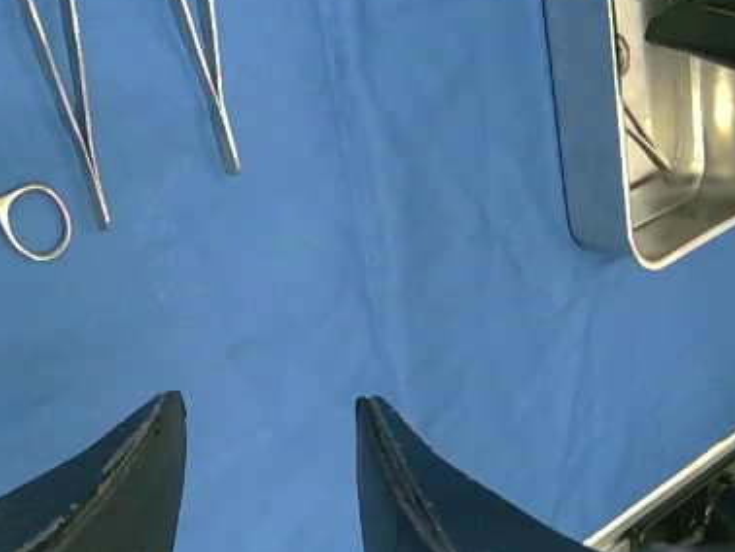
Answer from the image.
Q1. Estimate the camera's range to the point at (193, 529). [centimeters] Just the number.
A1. 32.7

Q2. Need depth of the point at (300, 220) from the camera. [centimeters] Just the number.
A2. 34.3

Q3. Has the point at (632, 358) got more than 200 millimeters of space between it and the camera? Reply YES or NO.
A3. YES

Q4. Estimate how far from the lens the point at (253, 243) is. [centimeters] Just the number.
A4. 32.9

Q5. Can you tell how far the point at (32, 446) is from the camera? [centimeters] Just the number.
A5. 27.9

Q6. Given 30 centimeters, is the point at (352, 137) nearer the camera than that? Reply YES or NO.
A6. NO

